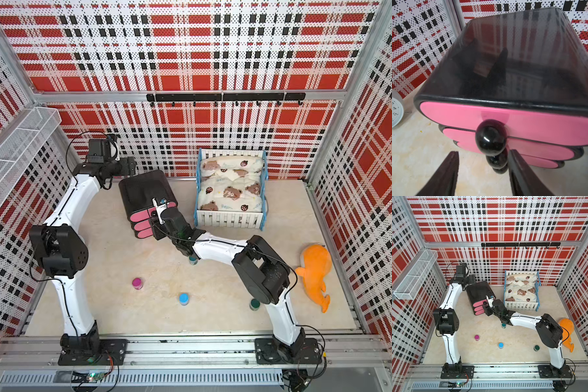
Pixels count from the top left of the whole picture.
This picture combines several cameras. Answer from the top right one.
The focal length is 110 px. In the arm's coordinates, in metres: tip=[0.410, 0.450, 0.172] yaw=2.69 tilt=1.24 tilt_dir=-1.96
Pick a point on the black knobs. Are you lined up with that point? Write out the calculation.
Black knobs: pixel (491, 137)
Where the gripper would land if lowered vertically: (498, 186)
Offset right in the picture ≈ 0.009 m (as if seen from straight overhead; perspective puts the point's pixel left of the landing spot)
Offset up in the picture ≈ 0.013 m
Picture right, in the arm's axes = (cos(yaw), sin(yaw)) = (cos(2.69), sin(2.69)) = (-0.900, 0.436)
Picture up, in the arm's axes = (-sin(yaw), cos(yaw)) = (-0.436, -0.900)
Move = offset right × picture right + offset up × picture up = 0.009 × (-0.900, 0.436) + 0.013 × (-0.436, -0.900) = (-0.014, -0.008) m
New position = tip + move = (0.410, 0.450) + (-0.014, -0.008) = (0.396, 0.442) m
Length of the move = √((-0.014)² + (-0.008)²) = 0.016 m
Lined up (within 0.02 m)? 0.016 < 0.02, so yes
